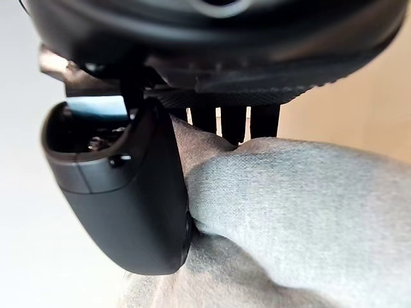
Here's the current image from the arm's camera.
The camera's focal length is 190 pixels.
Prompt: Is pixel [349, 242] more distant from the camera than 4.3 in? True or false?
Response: False.

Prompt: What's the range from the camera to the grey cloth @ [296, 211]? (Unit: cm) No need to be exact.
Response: 7 cm.

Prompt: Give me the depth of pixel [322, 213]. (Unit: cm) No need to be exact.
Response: 7 cm.

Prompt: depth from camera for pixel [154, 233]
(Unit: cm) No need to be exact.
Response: 6 cm.

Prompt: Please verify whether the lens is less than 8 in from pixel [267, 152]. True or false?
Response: True.

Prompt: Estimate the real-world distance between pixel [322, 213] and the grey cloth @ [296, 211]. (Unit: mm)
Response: 9 mm.

